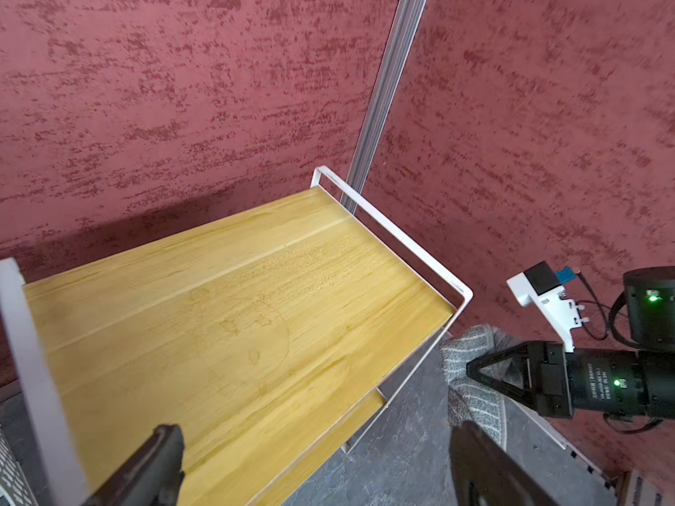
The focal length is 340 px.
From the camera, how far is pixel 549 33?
0.508 metres

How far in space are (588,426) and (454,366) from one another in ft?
1.463

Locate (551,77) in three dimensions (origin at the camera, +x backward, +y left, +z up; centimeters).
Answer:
(-52.4, -31.8, 24.6)

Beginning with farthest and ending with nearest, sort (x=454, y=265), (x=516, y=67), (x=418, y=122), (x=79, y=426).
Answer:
(x=454, y=265), (x=418, y=122), (x=516, y=67), (x=79, y=426)

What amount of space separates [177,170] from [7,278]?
0.307 meters

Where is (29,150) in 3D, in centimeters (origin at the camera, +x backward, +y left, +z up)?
(-33.1, 32.3, 10.0)

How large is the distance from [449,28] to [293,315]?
1.879 ft

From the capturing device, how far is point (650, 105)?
1.529ft

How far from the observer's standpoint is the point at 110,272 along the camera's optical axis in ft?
0.812

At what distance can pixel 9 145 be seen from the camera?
0.317m

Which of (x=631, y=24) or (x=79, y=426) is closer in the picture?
(x=79, y=426)

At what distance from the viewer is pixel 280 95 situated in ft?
1.744

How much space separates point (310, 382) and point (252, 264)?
10.9 cm

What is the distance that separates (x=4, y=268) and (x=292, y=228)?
21.5 centimetres

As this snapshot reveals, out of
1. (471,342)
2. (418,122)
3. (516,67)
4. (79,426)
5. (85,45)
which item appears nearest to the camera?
(79,426)

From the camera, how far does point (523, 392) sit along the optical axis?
0.376 m

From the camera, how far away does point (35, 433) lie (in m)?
0.152

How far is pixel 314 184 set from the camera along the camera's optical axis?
1.306ft

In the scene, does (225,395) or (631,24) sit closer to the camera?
(225,395)

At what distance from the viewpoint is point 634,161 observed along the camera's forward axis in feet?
1.623

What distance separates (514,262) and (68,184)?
70.9cm

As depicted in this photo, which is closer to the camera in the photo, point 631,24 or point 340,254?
point 340,254

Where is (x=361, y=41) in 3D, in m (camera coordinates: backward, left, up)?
(-0.593, -0.040, 0.348)
